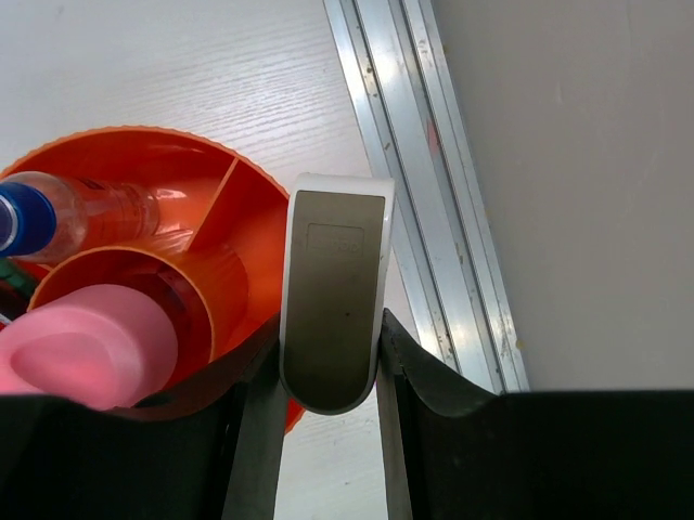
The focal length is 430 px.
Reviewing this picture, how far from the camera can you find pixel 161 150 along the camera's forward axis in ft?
0.623

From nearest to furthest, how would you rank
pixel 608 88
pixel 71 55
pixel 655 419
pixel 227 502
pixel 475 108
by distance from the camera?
pixel 655 419
pixel 227 502
pixel 608 88
pixel 71 55
pixel 475 108

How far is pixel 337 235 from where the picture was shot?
111 mm

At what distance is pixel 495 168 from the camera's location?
28.9 centimetres

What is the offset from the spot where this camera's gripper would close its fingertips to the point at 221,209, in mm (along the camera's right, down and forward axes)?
(-48, -42, 31)

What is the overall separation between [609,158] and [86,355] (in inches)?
8.80

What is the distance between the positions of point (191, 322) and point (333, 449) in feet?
0.557

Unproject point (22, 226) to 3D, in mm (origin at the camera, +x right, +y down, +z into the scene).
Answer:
(-95, -10, 123)

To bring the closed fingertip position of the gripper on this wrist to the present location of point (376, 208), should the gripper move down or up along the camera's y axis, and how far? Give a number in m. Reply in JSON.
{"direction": "up", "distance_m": 0.033}

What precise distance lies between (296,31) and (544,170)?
166mm

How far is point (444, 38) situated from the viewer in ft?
0.922

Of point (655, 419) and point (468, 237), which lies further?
point (468, 237)

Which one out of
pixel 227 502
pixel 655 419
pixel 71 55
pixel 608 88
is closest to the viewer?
pixel 655 419

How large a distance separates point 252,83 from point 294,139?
4.0 centimetres

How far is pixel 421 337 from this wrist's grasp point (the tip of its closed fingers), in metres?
0.161

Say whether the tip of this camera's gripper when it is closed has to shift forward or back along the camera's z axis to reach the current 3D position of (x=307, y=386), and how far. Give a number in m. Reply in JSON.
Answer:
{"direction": "back", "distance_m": 0.032}

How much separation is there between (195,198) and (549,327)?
0.803 ft

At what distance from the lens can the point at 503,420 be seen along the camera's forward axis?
38 mm

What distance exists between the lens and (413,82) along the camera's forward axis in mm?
280

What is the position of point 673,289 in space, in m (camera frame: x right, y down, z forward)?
(0.146, 0.012, 0.190)

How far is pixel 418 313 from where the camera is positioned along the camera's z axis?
295mm

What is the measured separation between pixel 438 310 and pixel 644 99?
17.4cm

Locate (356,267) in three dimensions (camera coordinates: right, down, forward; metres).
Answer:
(0.002, 0.001, 0.112)

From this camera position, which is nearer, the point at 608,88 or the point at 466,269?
the point at 608,88

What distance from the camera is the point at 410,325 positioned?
280mm

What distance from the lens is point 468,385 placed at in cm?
8.2

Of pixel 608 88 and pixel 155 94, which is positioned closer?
pixel 608 88
